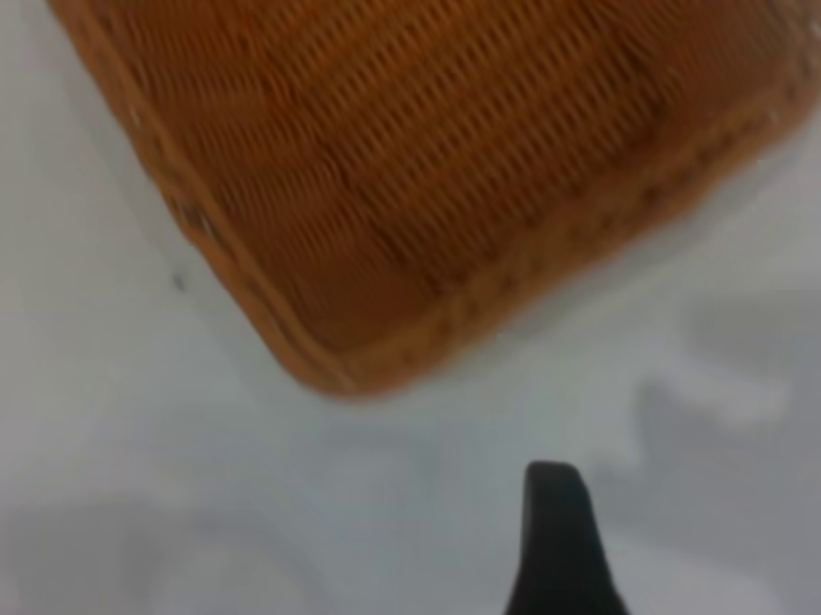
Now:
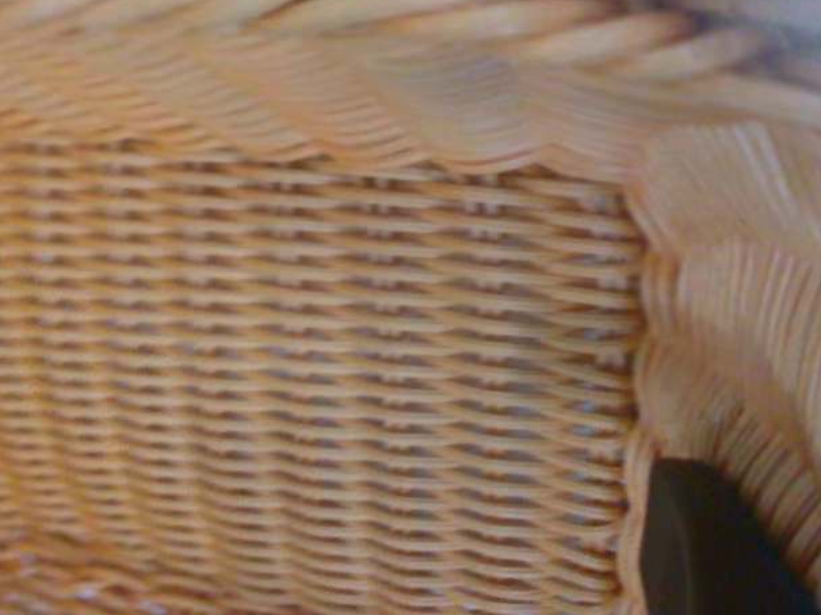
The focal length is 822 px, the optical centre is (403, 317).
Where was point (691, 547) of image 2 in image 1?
on the gripper
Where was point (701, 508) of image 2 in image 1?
on the gripper
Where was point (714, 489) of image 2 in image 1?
on the gripper
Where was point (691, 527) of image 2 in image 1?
on the gripper
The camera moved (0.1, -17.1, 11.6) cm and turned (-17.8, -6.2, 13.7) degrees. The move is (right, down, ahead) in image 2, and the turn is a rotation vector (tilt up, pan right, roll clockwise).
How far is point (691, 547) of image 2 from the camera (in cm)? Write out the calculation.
In image 1: it moves with the camera, so can't triangulate
Estimated depth ≈ 9.9 cm
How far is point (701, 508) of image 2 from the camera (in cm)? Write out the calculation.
In image 1: it moves with the camera, so can't triangulate
Estimated depth ≈ 10.8 cm
